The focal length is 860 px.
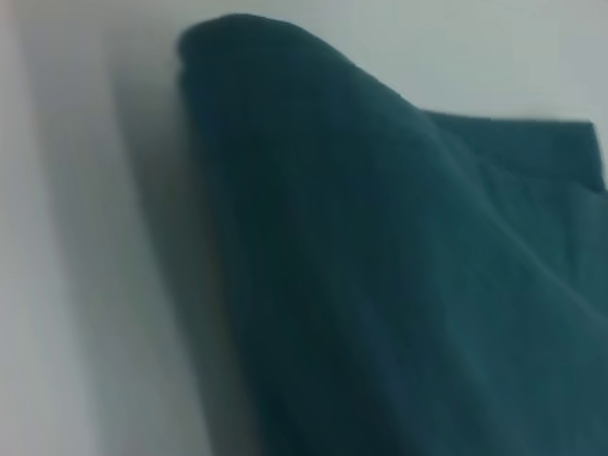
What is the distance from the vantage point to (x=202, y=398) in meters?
0.199

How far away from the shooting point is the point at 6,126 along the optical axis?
0.620ft

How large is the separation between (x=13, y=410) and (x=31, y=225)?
41 millimetres

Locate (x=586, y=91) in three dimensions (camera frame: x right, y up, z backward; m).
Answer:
(0.121, 0.059, -0.384)

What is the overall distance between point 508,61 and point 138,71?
0.587 ft

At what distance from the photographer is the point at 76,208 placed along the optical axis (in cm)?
19.4

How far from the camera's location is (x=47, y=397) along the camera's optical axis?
0.173 meters

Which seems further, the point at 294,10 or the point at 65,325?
the point at 294,10

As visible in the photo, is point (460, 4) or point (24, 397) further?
point (460, 4)

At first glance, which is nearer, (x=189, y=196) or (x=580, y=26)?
(x=189, y=196)

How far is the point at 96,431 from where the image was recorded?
178mm

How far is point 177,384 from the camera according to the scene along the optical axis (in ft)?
0.640

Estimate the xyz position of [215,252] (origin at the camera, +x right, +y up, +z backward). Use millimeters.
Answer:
(-22, -6, -216)

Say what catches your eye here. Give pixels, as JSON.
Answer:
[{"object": "blue shirt", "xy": [435, 355]}]

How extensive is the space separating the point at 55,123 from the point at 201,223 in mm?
43

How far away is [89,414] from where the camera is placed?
17.8 cm

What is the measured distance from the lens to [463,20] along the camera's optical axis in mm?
336

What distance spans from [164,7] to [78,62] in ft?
0.118
